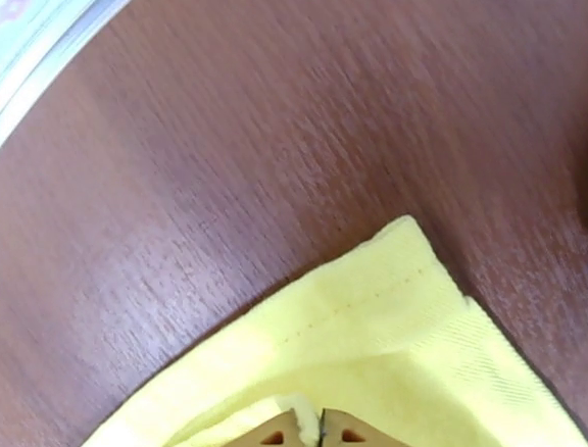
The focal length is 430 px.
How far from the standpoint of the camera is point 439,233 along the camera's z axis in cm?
10.9

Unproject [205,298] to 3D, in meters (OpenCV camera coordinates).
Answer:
(-0.025, 0.021, 0.117)

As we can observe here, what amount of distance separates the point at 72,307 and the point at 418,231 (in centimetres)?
10.6

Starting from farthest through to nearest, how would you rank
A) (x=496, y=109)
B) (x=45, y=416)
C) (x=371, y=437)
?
1. (x=45, y=416)
2. (x=496, y=109)
3. (x=371, y=437)

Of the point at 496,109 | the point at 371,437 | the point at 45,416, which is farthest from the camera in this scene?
the point at 45,416

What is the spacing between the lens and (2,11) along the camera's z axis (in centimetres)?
12.2

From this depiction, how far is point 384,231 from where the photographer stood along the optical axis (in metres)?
0.110

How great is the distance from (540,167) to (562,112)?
18 mm

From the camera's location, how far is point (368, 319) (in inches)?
4.45

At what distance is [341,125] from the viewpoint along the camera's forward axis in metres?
0.106

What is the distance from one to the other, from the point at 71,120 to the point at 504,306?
137 millimetres

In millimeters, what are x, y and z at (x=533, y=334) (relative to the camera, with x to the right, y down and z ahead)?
(72, 34, 113)

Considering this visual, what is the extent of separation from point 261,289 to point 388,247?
1.39 inches

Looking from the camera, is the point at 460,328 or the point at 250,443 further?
the point at 460,328

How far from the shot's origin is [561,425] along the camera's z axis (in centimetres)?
11.6

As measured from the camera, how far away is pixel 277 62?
104 mm

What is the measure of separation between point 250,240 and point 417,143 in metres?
0.050

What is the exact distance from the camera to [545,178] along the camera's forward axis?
0.341 feet

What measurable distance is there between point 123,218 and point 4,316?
68mm

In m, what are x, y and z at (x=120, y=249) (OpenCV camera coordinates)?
(-0.050, 0.008, 0.116)

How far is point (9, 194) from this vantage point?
0.116 meters

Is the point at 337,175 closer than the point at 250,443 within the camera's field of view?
No

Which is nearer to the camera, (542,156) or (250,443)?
(250,443)
